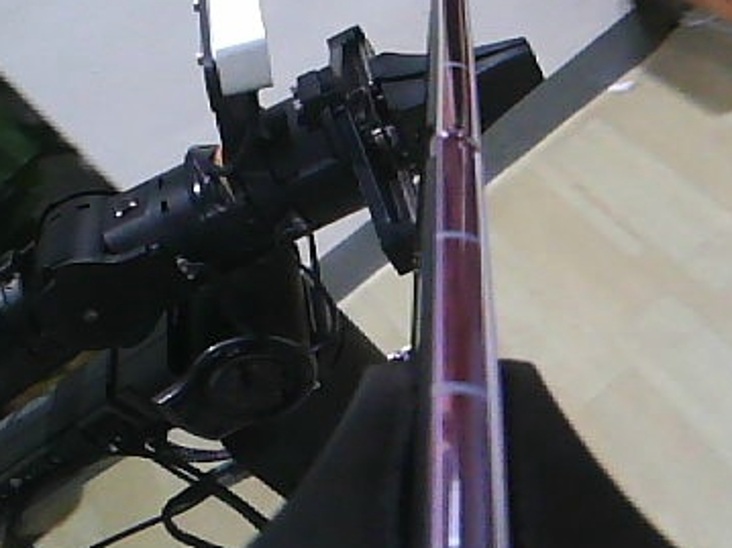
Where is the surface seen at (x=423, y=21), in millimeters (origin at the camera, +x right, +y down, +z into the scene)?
(94, -412, 1615)

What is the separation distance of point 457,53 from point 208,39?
0.790 feet

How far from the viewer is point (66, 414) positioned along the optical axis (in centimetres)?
49.5

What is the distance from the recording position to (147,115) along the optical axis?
1.534 metres

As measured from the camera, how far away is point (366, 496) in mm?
87

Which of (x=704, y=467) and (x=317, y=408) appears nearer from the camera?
(x=317, y=408)

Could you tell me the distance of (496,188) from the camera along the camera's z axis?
69.85 inches

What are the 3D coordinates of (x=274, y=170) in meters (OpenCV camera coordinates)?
(-0.039, -0.045, 0.437)

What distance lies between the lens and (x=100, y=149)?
1.543 m

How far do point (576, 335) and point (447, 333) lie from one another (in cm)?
144.5

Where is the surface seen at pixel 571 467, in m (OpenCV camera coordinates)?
(0.019, 0.017, 0.091)

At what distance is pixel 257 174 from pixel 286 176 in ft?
0.041

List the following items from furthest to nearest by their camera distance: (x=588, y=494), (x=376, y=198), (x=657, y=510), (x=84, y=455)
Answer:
1. (x=657, y=510)
2. (x=84, y=455)
3. (x=376, y=198)
4. (x=588, y=494)

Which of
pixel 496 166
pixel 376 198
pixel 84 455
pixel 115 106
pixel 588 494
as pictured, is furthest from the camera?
pixel 496 166

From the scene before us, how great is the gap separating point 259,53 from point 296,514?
1.097 ft

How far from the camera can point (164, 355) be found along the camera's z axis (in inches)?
18.91

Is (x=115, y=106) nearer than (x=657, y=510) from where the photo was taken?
No

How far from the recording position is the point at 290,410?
1.629 ft

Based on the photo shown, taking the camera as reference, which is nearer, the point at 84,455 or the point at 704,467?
the point at 84,455

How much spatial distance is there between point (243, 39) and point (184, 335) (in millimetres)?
152

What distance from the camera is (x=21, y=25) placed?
1.399m

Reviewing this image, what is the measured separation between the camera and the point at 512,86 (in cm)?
45.5
